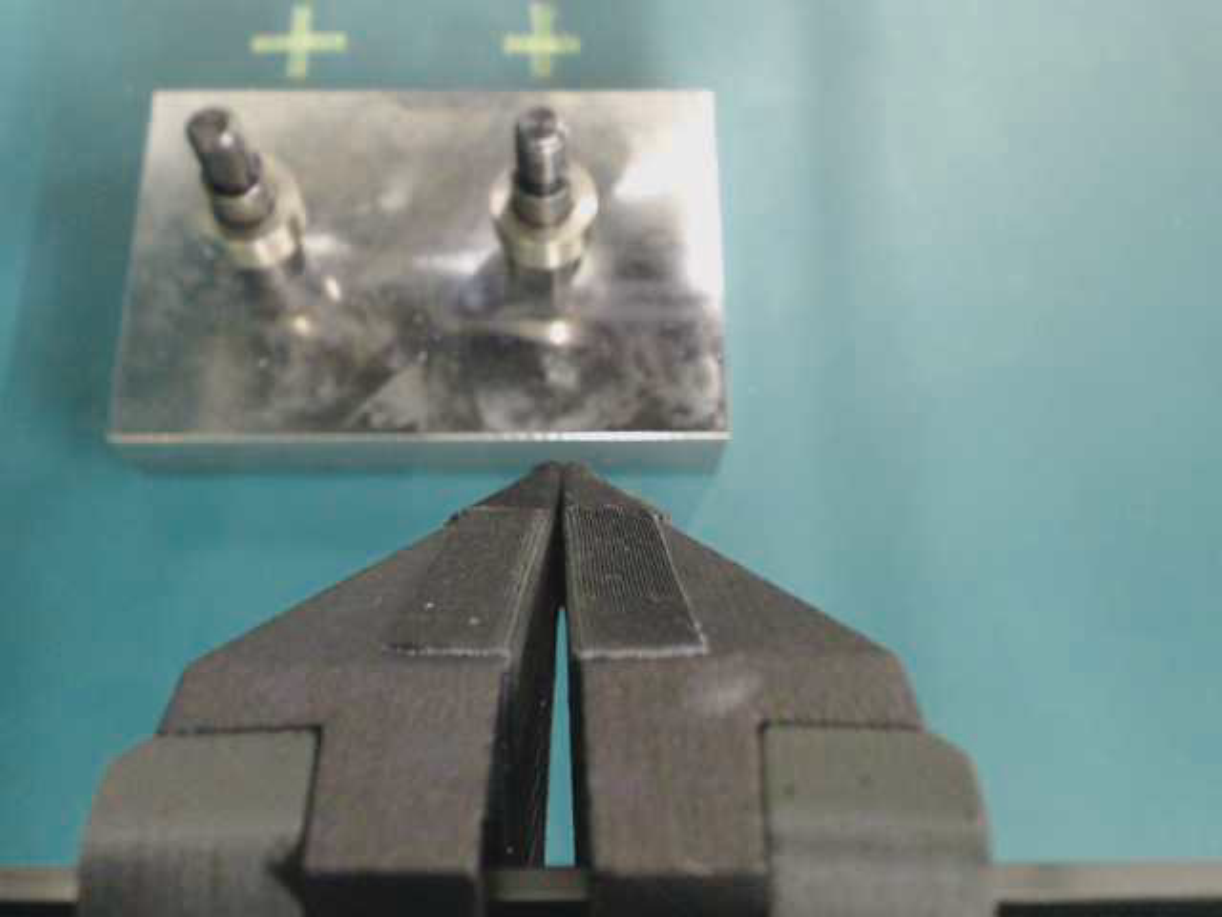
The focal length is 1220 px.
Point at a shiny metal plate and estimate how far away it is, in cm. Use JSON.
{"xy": [396, 348], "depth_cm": 29.7}
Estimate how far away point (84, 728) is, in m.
0.284
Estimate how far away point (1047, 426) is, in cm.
31.3
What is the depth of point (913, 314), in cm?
32.4
